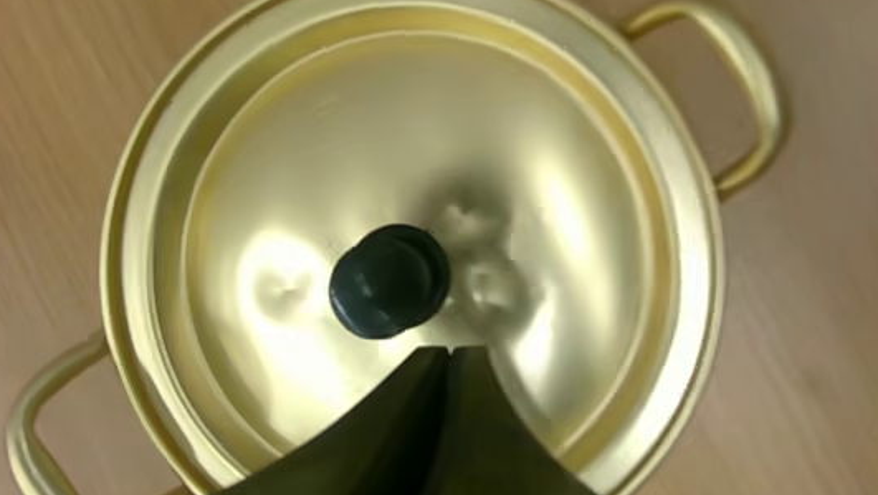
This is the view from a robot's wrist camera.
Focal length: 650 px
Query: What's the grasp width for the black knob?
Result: 1.2in
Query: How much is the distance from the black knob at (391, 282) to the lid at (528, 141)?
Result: 2.2in
